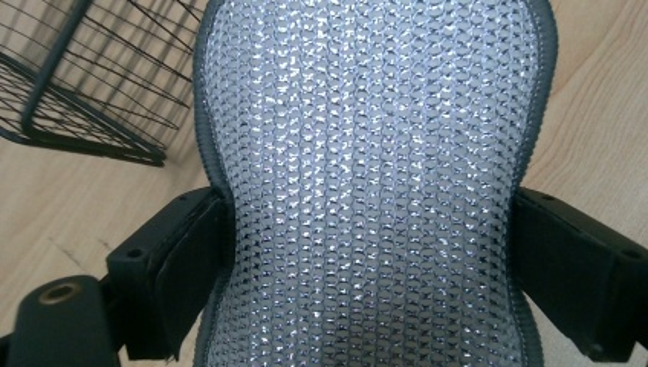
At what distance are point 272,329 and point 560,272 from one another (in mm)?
67

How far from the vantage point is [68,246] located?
0.678ft

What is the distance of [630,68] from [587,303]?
0.459 ft

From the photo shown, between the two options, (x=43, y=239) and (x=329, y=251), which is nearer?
(x=329, y=251)

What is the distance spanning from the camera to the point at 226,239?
0.086 m

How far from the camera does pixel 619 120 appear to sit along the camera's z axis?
14.6 centimetres

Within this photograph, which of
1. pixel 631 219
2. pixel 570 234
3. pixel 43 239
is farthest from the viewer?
pixel 43 239

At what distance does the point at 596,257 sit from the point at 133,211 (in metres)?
0.214

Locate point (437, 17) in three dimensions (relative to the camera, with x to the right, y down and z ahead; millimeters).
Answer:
(26, -38, 75)

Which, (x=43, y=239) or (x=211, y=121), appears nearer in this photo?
(x=211, y=121)

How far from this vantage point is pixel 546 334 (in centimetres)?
15.0

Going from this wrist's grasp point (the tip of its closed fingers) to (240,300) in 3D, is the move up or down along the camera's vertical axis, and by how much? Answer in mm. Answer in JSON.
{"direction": "down", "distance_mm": 22}

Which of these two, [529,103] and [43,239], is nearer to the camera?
[529,103]

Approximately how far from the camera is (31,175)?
21.5cm

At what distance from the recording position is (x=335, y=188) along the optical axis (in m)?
0.079

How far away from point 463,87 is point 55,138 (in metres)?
0.142

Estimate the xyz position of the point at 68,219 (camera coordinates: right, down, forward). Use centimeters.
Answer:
(-16.2, 2.2, 20.7)

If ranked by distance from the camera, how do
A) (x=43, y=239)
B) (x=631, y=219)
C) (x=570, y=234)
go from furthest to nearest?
(x=43, y=239) > (x=631, y=219) > (x=570, y=234)

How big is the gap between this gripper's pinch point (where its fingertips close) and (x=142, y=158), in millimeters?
118

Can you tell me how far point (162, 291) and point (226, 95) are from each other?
0.151ft

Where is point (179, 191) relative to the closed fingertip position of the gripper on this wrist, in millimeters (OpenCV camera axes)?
(-93, -3, 78)

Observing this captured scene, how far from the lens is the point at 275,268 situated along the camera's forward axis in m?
0.082

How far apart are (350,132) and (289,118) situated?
1.5 centimetres

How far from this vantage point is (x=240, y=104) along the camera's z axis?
80mm

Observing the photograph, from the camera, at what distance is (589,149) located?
0.148 m

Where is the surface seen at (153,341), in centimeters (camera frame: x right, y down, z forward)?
(-3.3, 3.0, 6.3)

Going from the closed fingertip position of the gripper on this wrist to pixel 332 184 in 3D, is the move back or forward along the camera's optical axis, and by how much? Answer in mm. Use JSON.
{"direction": "back", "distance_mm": 34}
